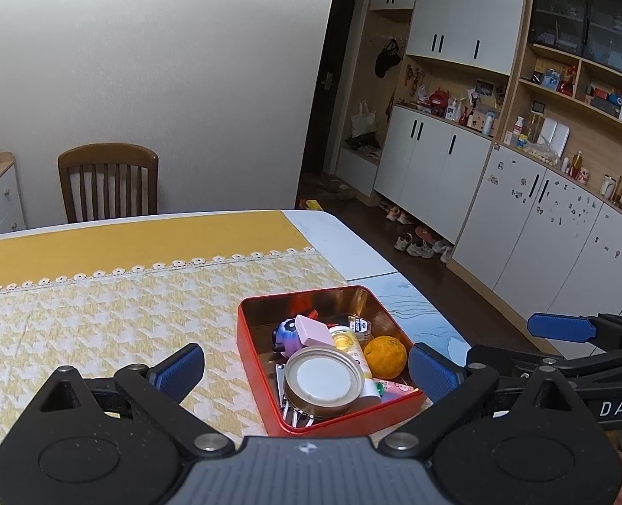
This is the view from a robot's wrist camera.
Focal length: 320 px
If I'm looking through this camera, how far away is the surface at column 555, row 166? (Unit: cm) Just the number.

148

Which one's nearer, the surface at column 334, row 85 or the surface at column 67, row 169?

surface at column 67, row 169

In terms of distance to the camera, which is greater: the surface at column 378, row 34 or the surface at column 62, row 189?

surface at column 378, row 34

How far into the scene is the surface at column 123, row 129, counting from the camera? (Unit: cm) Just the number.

103

